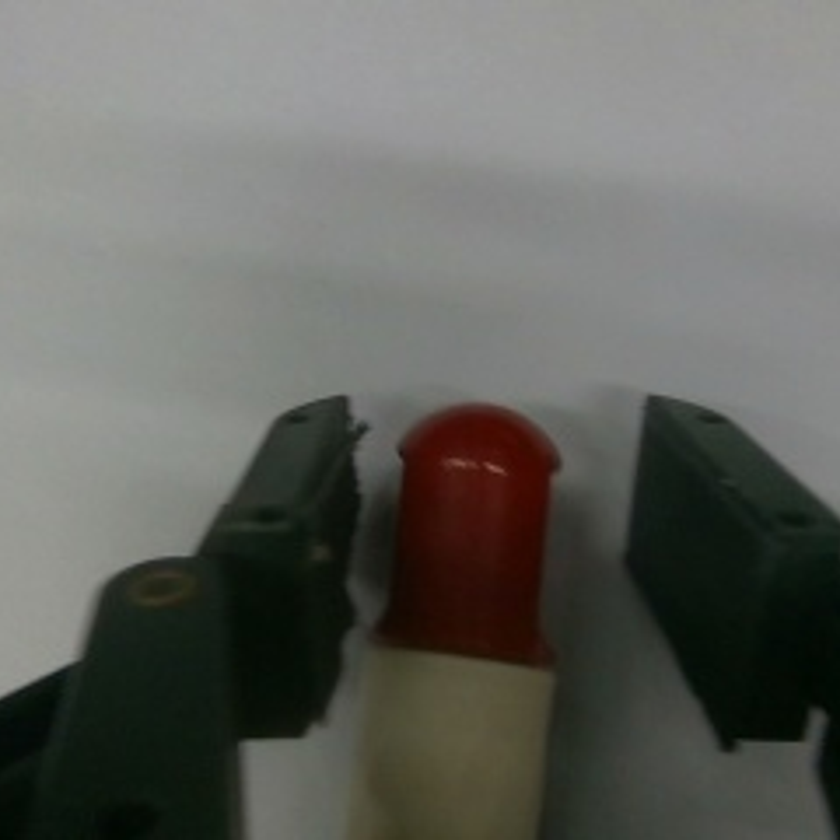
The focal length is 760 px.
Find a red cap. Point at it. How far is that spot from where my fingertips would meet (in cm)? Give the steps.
Where the fingertips would meet: at (479, 463), depth ≈ 11.2 cm
Red cap: at (477, 456), depth ≈ 9.0 cm
Forward = object depth − fingertip depth = 9.0 − 11.2 = -2.2 cm
Right of the fingertips ≈ -0.2 cm
Down from the fingertips ≈ -0.2 cm
Total distance = √(forward² + right² + down²) = √((-2.2)² + (-0.2)² + (-0.2)²) = 2.2 cm
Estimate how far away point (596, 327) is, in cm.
11.9
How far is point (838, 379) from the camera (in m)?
0.114
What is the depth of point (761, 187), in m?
0.125
